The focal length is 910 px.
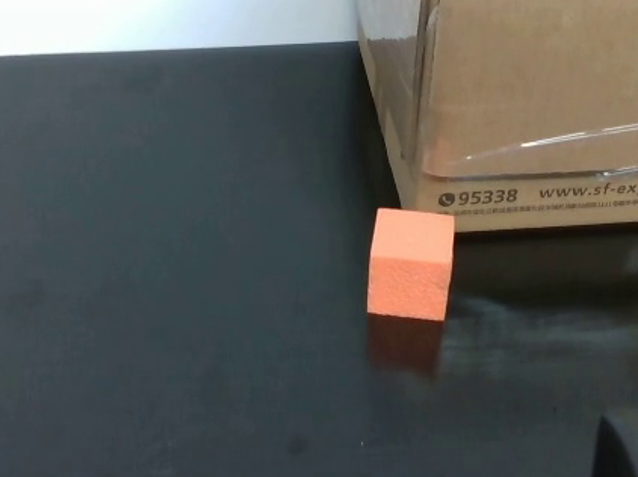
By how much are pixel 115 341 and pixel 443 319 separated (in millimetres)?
154

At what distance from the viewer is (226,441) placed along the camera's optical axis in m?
0.376

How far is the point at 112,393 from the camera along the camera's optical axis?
15.58 inches

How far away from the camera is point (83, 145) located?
0.542m

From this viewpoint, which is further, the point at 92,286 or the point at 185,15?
the point at 185,15

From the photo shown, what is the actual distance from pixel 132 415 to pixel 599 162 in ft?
0.834

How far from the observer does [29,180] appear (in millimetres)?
515

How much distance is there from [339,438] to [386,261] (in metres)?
0.085

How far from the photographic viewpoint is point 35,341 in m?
0.418

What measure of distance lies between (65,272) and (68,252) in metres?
0.016

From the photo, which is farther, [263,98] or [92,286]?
[263,98]

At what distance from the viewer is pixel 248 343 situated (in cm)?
41.9

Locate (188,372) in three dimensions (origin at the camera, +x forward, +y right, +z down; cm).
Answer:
(40.6, -5.8, 6.0)

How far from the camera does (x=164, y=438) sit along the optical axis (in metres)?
0.377

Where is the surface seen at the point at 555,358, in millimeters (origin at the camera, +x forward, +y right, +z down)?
(417, 107, 55)

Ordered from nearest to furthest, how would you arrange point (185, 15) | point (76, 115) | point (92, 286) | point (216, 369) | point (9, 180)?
point (216, 369) → point (92, 286) → point (9, 180) → point (76, 115) → point (185, 15)

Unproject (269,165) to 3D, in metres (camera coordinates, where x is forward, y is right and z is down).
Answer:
(0.530, -0.029, -0.043)

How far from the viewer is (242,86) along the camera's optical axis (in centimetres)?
59.7

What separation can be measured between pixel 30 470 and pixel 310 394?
0.118m

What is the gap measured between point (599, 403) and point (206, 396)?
0.556 ft

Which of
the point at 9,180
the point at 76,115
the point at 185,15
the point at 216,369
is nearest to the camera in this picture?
the point at 216,369

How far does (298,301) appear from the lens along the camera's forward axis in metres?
0.442

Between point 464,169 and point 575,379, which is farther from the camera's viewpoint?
point 464,169
